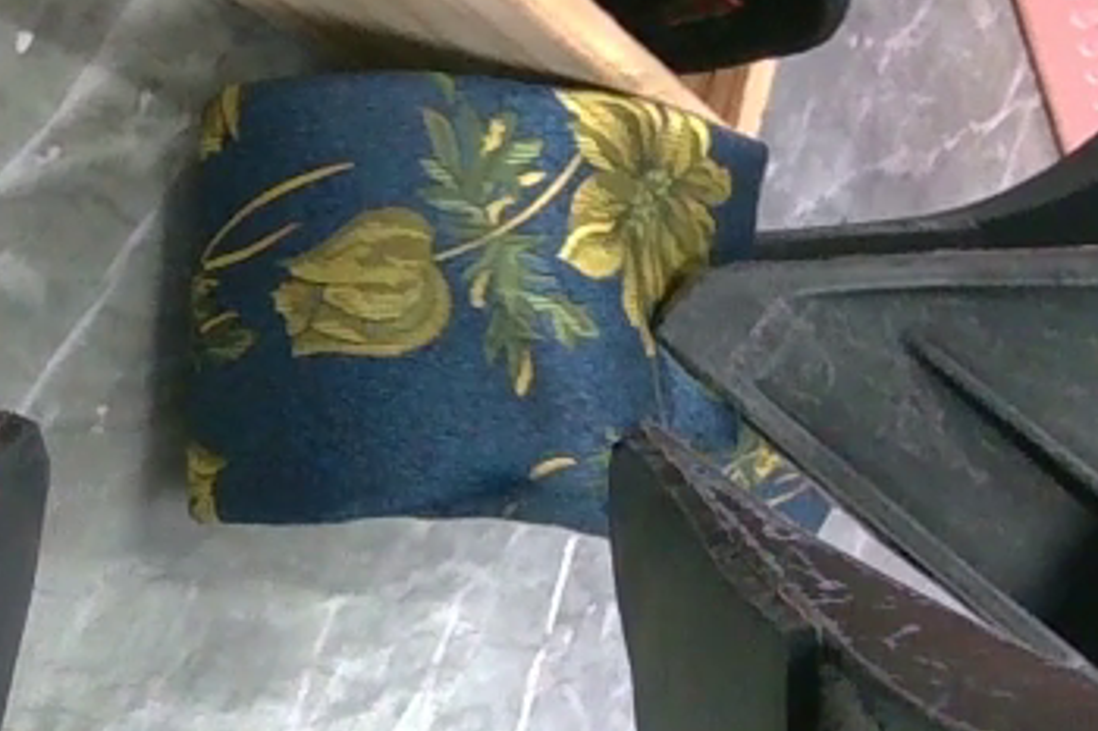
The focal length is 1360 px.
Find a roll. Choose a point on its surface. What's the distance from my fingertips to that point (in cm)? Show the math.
Where the fingertips would meet: at (320, 443), depth ≈ 14.9 cm
Roll: at (447, 305), depth ≈ 16.8 cm
Forward = object depth - fingertip depth = 16.8 - 14.9 = 1.9 cm
Right of the fingertips ≈ 1.5 cm
Down from the fingertips ≈ -1.5 cm
Straight-line distance = sqrt(forward^2 + right^2 + down^2) = sqrt(1.9^2 + 1.5^2 + (-1.5)^2) = 2.8 cm
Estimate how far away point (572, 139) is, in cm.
17.5
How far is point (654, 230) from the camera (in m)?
0.187
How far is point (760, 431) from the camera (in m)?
0.195
